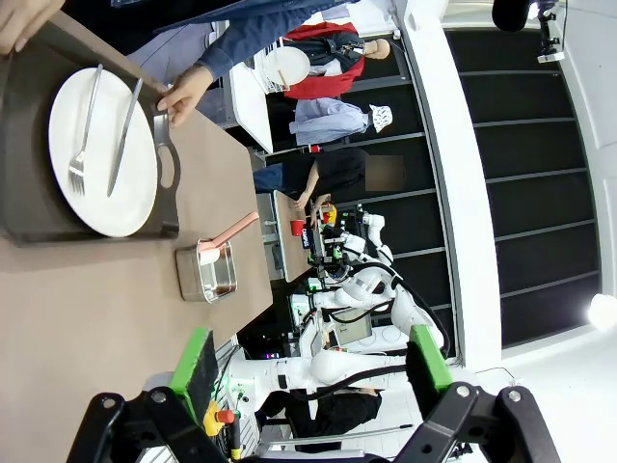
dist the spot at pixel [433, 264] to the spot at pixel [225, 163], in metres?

about 4.20 meters

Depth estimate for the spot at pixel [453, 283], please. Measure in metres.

about 4.53 meters

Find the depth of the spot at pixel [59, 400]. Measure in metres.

about 0.29 meters

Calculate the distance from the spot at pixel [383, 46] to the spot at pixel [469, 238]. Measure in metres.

about 3.02 meters

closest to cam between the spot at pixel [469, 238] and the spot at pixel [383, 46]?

the spot at pixel [383, 46]

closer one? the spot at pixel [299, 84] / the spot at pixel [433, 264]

the spot at pixel [299, 84]

